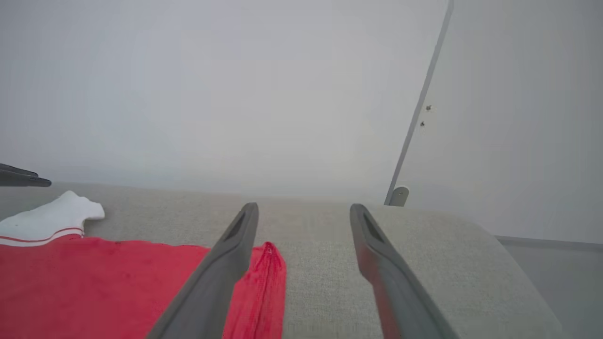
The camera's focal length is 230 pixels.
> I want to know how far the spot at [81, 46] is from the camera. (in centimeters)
Approx. 42.0 centimeters.
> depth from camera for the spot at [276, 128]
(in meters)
Approx. 0.496 meters.
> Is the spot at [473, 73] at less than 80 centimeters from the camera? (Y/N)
Y.
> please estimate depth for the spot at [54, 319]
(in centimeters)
Approx. 21.9 centimeters.
